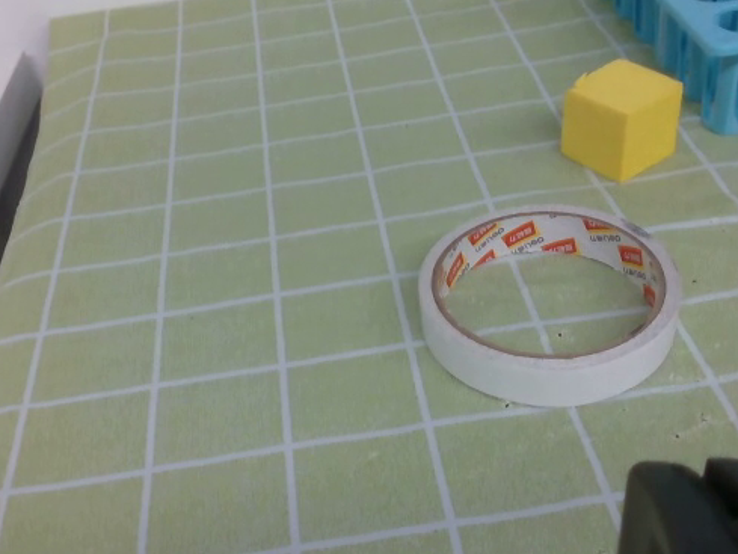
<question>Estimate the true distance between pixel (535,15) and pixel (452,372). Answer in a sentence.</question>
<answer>distance from pixel (535,15) to pixel (452,372) is roughly 31.9 cm</answer>
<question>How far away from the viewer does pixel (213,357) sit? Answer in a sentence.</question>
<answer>The camera sees pixel (213,357) at a depth of 36.6 cm.</answer>
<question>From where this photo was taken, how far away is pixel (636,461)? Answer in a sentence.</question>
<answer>The estimated depth of pixel (636,461) from the camera is 30.6 cm.</answer>
